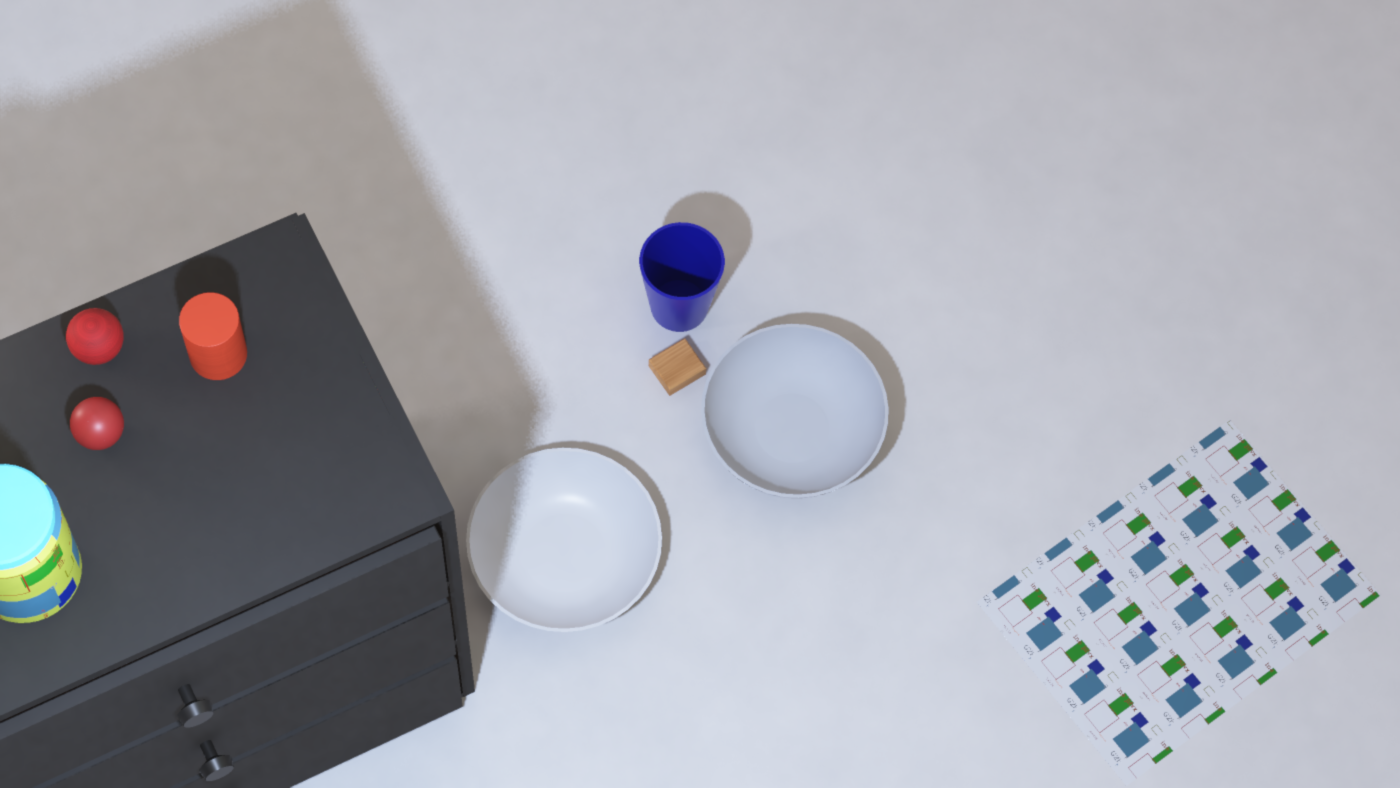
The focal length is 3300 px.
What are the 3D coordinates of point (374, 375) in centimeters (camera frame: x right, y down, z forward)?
(-24.8, -1.4, 250.7)

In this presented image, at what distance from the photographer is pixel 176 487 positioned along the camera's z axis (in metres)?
2.469

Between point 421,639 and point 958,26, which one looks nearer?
point 421,639

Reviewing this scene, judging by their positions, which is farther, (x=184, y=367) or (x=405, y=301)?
(x=405, y=301)

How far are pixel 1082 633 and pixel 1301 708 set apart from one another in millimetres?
203

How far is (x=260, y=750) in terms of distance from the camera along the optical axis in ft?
8.911

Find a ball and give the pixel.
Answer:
(94, 336)

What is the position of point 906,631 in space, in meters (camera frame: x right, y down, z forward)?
(0.183, 0.211, 2.927)

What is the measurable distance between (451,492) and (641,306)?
9.88 inches

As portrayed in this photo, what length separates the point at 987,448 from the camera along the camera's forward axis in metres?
2.995

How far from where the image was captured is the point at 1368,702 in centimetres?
291.4

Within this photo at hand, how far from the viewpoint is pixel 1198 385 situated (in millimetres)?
3025

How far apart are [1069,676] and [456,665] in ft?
1.813

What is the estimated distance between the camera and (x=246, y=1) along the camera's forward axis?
3.147 m

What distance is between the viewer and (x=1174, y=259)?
307.3cm

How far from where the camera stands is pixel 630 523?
2941 mm

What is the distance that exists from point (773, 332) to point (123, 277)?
60.1 cm

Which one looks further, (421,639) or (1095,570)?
(1095,570)
